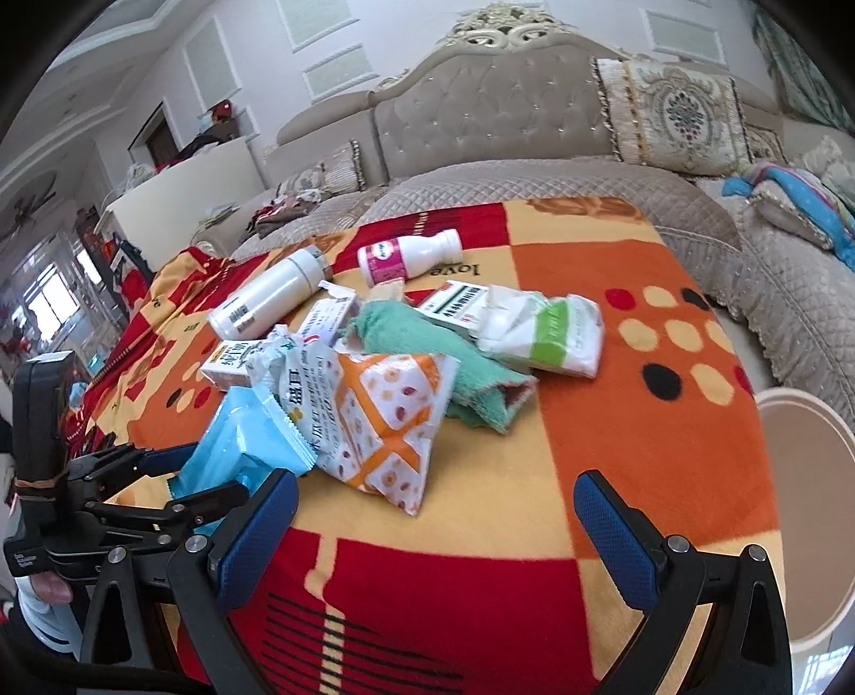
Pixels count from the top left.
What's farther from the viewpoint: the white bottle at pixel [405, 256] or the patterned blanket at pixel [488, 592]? The white bottle
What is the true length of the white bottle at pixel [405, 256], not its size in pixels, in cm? 11.0 cm
